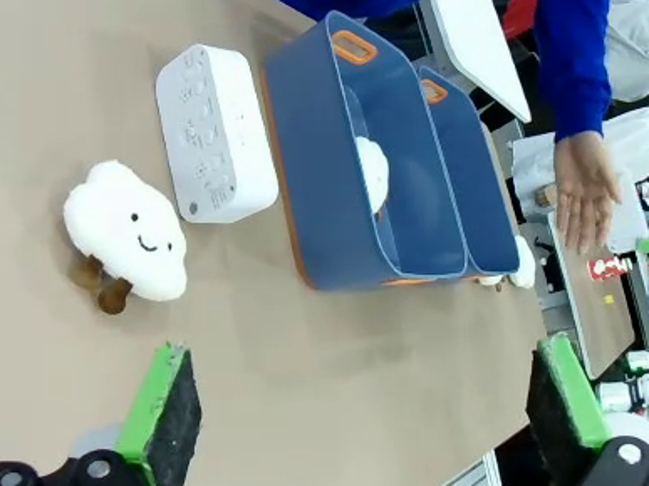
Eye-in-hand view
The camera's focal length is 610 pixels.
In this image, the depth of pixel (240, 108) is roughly 46 centimetres.
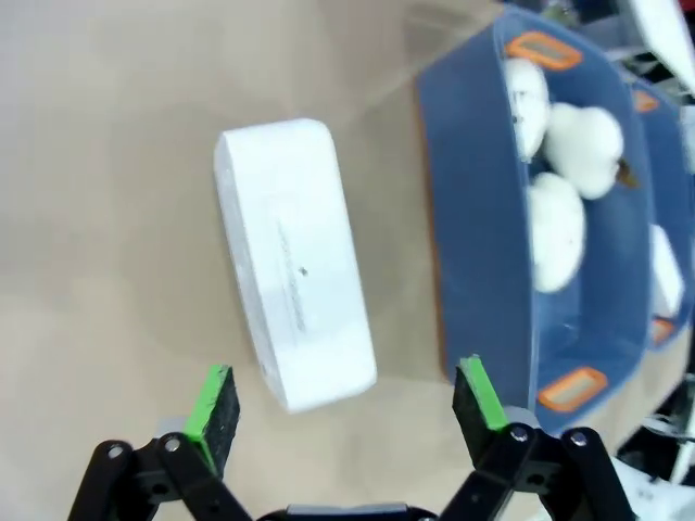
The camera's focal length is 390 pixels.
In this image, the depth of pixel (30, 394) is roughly 17 centimetres.
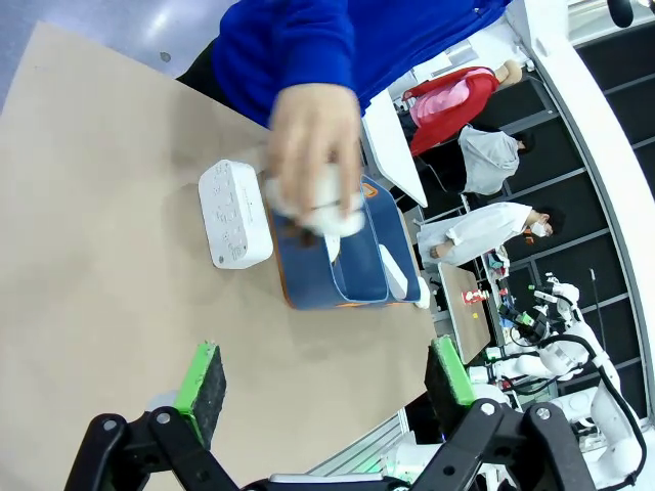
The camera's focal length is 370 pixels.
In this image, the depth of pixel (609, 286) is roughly 359 centimetres.
